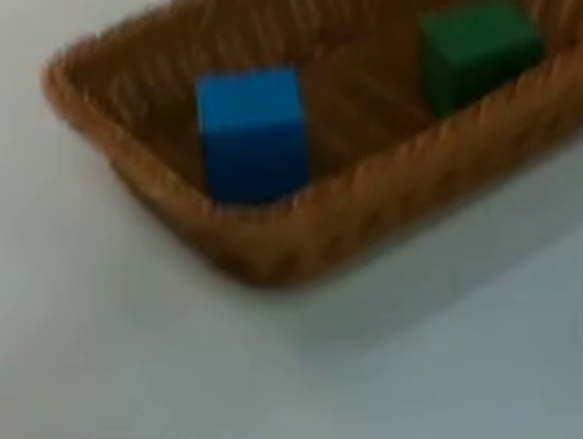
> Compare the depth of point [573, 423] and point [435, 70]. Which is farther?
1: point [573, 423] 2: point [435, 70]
2
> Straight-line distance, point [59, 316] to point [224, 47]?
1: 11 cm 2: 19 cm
2
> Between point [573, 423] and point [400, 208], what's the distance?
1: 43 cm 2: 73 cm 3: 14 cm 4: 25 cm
3
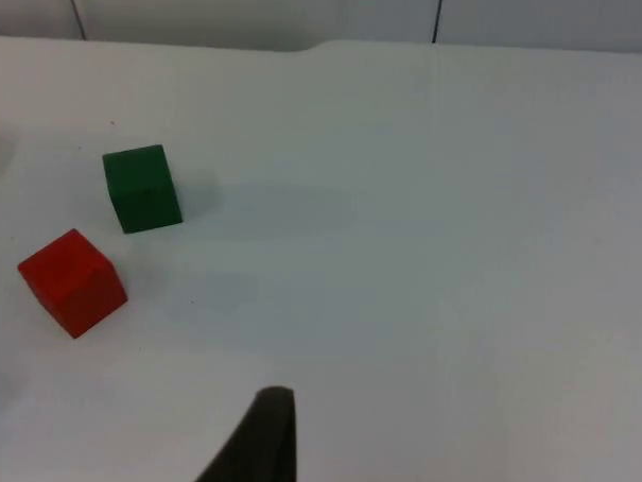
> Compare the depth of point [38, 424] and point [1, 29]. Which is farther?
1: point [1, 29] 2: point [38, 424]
1
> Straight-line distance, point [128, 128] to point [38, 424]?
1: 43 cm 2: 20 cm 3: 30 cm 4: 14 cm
3
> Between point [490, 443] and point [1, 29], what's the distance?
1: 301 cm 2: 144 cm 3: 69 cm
3
